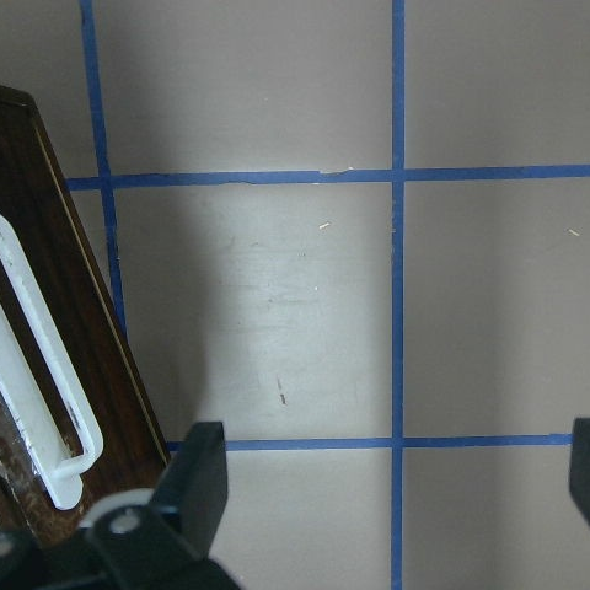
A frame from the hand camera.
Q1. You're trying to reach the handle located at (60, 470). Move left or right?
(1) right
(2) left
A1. 2

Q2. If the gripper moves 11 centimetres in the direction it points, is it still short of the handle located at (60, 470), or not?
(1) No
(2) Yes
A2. 2

